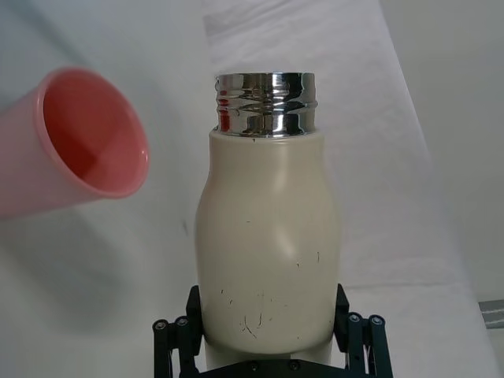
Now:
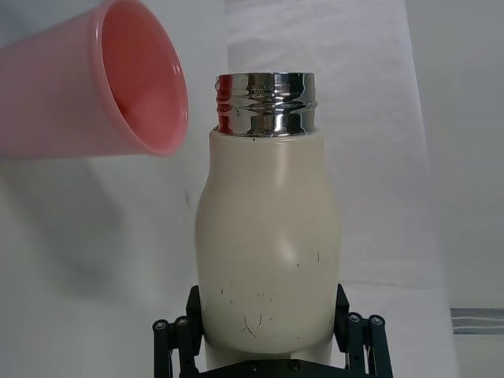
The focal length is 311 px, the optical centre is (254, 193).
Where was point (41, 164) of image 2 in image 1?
[30, 217]
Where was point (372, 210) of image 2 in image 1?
[378, 211]
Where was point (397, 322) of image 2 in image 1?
[419, 320]
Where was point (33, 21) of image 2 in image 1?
[13, 95]
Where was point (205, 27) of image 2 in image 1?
[188, 61]
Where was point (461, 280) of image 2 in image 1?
[492, 270]
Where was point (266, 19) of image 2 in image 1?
[249, 42]
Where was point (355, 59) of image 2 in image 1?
[339, 65]
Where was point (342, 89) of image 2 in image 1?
[330, 96]
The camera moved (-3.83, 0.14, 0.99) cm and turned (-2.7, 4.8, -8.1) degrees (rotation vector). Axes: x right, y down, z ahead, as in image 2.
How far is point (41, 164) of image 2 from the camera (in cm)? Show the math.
In image 1: (30, 217)
Lens distortion: small
Without the rotation = (30, 217) rotated by (2.7, -4.8, 8.1) degrees = (-12, 168)
Parallax in x = -12 - 41 = -53 px
Pixels from centre = -12 - 254 = -266 px
Depth = (focal length * move right - pixels from centre * move ahead) / parallax = (311 * (-3.83) - (-266) * 0.99) / (-53) = (-1191.13 - (-263.34)) / (-53) = -927.79 / (-53) = 17.5 cm
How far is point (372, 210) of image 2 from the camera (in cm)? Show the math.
In image 1: (378, 211)
Lens distortion: small
Without the rotation = (378, 211) rotated by (2.7, -4.8, 8.1) degrees = (346, 211)
Parallax in x = 346 - 372 = -26 px
Pixels from centre = 346 - 254 = 92 px
Depth = (focal length * move right - pixels from centre * move ahead) / parallax = (311 * (-3.83) - 92 * 0.99) / (-26) = (-1191.13 - 91.08) / (-26) = -1282.21 / (-26) = 49.3 cm
